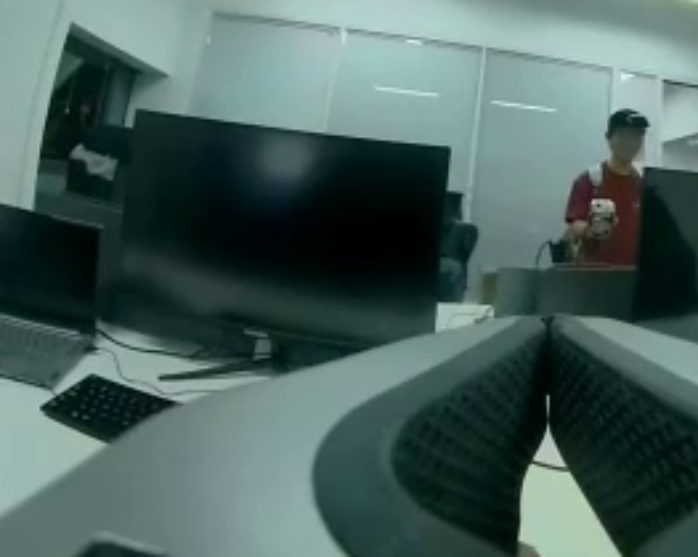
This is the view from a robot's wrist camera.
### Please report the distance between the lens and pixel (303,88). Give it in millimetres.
3392 millimetres

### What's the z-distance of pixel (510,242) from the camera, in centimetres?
326.1 centimetres

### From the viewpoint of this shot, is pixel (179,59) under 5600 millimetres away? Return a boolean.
True

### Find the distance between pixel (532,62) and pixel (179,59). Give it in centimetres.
327.3 centimetres

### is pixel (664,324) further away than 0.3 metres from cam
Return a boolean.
True

